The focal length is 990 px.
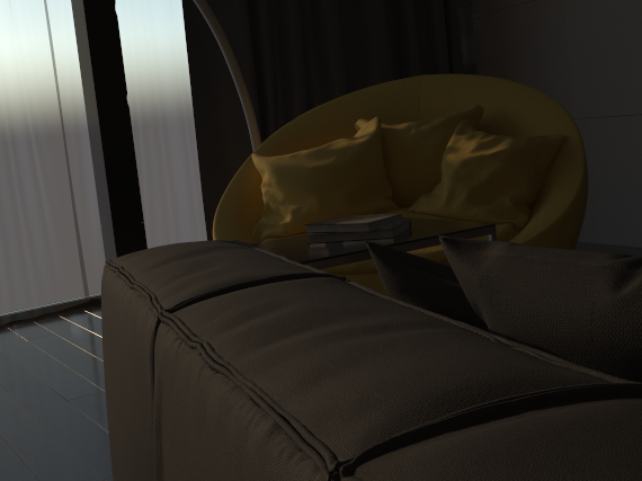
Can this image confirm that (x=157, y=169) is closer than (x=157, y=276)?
No

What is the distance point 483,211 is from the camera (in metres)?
3.61

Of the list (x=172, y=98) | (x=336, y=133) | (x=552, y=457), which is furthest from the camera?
(x=172, y=98)

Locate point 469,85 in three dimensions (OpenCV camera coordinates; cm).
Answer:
(65, -68, 425)

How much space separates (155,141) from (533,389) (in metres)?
4.94

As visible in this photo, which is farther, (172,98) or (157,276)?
(172,98)

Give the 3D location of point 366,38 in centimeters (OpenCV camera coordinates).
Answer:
(27, -121, 586)

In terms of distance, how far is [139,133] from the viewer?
544cm

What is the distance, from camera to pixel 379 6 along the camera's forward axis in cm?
582

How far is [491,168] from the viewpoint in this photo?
12.1 ft

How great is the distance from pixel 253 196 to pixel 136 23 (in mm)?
1768

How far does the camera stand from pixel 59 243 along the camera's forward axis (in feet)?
17.3

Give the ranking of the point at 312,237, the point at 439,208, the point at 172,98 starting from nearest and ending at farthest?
the point at 312,237
the point at 439,208
the point at 172,98

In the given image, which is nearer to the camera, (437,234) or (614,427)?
(614,427)

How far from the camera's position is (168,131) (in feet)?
18.4

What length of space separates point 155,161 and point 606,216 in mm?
2487

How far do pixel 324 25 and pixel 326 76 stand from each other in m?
0.29

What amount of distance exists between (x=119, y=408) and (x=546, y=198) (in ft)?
7.68

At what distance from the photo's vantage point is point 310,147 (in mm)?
4363

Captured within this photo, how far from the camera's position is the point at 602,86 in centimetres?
515

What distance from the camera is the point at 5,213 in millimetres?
5126

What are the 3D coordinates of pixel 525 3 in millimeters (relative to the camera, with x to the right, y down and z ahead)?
(1198, -1385, 5664)

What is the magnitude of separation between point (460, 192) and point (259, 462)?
2946 millimetres
